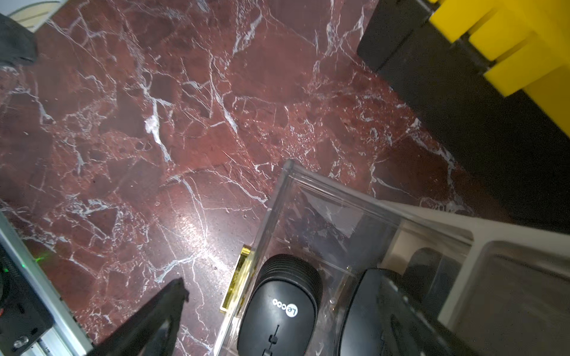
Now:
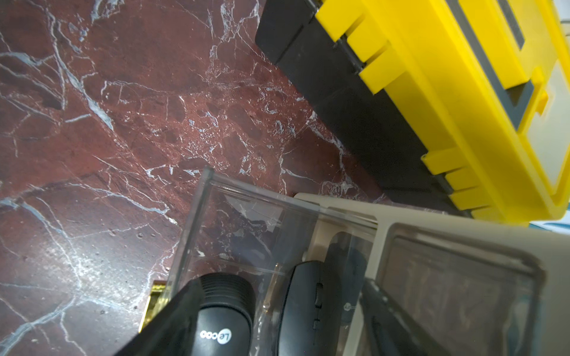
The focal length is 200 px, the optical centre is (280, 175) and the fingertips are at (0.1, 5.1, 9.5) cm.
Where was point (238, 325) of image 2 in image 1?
[304, 305]
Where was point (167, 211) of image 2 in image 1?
[266, 201]
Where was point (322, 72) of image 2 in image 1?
[433, 76]
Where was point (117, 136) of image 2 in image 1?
[238, 137]
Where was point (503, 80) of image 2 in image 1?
out of view
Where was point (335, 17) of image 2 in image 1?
[453, 17]
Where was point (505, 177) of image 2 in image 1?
out of view
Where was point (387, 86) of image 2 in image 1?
[528, 86]
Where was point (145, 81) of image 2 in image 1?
[261, 95]
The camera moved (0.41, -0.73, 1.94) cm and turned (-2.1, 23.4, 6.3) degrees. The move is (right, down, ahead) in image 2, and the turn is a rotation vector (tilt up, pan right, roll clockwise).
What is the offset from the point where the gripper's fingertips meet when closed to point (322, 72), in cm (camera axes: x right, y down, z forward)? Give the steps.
Match in image 1: (433, 76)
Lens distortion: small
With the camera's turn undone = (433, 76) rotated by (2.1, -23.4, -6.3) degrees = (322, 75)
Parallax in y = 75 - 72 = 3 px, too small to triangulate
Depth ~ 21.6 cm
Right of the camera ~ 4.6 cm
Down from the camera ~ -10.3 cm
Offset = (right, down, depth) - fingertips = (4.6, -10.3, 21.6) - (0.1, 5.1, 9.5) = (4.5, -15.4, 12.1) cm
Between the fingers? no
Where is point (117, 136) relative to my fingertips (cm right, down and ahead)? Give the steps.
Match in image 1: (238, 137)
Lens distortion: small, but non-square pixels can throw off triangulation
Depth ~ 21.5 cm
Right of the camera ~ -17.5 cm
Down from the camera ~ -3.9 cm
Offset = (right, down, depth) - fingertips = (-17.5, -3.9, 21.5) - (0.1, 5.1, 9.5) = (-17.6, -9.0, 12.0) cm
Between the fingers? no
